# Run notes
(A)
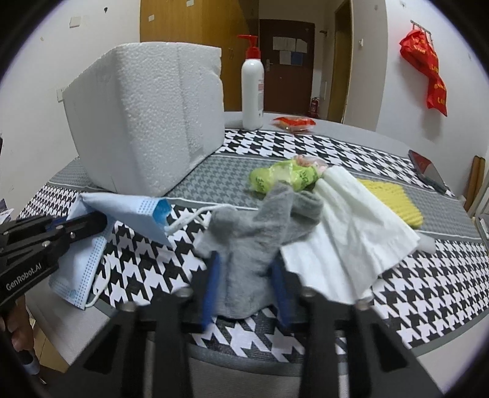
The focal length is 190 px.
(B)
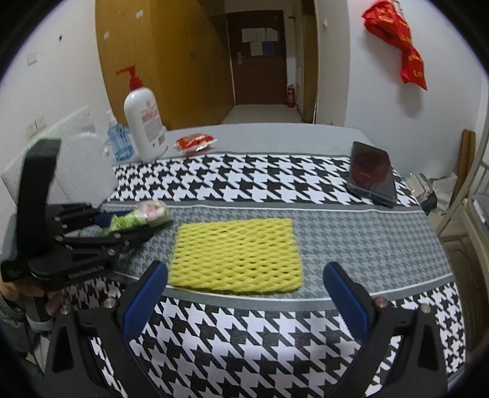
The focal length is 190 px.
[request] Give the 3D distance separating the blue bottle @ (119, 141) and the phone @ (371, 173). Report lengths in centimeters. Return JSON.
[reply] {"value_cm": 49.5}
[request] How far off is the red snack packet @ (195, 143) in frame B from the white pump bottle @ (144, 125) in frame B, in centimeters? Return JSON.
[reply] {"value_cm": 10.5}
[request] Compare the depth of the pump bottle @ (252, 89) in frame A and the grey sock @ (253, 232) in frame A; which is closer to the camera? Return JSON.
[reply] {"value": "grey sock"}
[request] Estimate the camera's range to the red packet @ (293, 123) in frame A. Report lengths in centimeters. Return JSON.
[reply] {"value_cm": 33.3}
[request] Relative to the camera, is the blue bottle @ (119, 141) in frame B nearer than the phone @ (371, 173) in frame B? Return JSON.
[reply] {"value": false}
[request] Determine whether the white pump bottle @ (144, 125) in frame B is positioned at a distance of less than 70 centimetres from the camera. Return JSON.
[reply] {"value": true}
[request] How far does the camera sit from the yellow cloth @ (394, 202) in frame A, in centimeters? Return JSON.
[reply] {"value_cm": 15.8}
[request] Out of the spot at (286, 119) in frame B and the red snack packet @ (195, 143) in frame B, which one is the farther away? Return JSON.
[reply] {"value": "spot at (286, 119) in frame B"}
